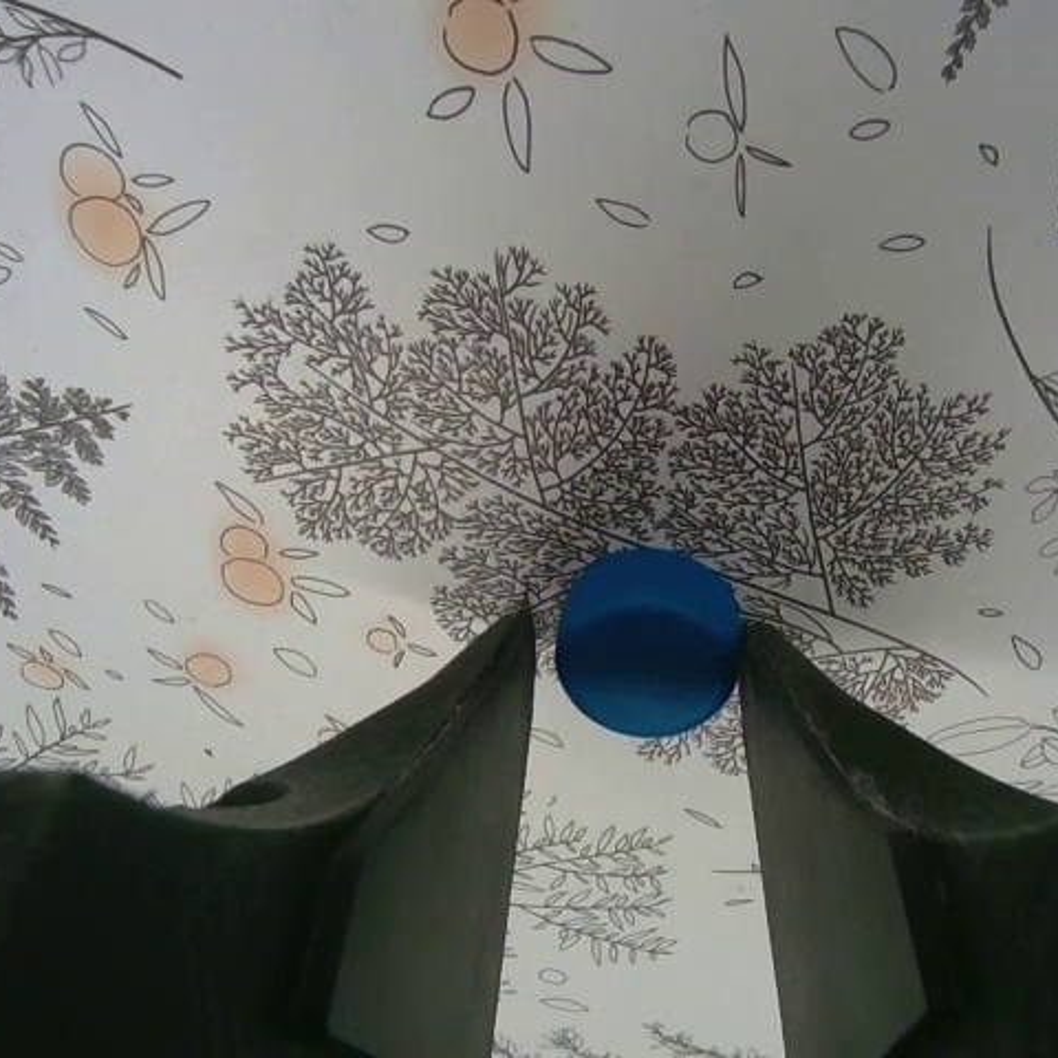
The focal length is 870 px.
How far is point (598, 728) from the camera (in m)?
0.16
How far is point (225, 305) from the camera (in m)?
0.13
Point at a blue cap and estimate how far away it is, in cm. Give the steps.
Position in the image: (644, 642)
Edges: (649, 547), (649, 737)
Span in pixels = 737 - 547 = 190 px
Real span ≈ 3.2 cm
Depth = focal length · real span / span in pixels = 870 · 3.2 / 190 = 14.7 cm
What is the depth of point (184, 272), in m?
0.12
